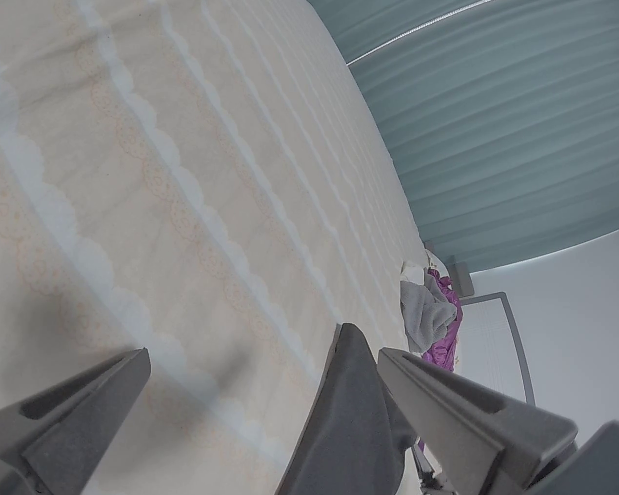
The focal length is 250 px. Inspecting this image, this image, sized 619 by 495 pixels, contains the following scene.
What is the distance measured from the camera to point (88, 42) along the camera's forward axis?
0.085m

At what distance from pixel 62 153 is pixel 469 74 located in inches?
70.22

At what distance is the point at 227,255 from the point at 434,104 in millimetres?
1661

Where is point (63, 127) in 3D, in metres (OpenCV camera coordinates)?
(-0.114, -0.057, 0.077)

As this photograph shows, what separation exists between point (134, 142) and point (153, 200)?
1.44 inches

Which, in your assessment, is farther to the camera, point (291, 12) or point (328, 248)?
point (291, 12)

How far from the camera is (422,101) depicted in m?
1.340

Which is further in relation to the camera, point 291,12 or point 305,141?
point 291,12

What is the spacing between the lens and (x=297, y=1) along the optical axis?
70.2cm

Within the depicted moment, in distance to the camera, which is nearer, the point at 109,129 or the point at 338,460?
the point at 109,129

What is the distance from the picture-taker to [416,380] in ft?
0.252

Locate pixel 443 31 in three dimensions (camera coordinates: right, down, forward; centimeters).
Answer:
(81.5, -118.1, 107.2)

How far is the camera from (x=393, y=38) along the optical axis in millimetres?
1174

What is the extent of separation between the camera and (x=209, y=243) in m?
0.148

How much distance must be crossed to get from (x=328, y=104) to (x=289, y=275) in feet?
1.380

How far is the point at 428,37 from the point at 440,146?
64.8cm

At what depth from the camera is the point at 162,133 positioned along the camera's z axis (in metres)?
0.130

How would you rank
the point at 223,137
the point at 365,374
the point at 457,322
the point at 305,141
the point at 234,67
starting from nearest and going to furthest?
1. the point at 223,137
2. the point at 234,67
3. the point at 365,374
4. the point at 305,141
5. the point at 457,322

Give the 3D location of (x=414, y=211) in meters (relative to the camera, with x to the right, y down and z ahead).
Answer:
(0.749, -0.246, 1.748)

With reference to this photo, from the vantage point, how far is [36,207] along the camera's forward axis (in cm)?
6.5

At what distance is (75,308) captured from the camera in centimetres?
7.4

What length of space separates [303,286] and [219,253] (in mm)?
98

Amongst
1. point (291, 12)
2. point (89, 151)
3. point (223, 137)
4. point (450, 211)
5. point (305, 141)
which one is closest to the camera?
point (89, 151)
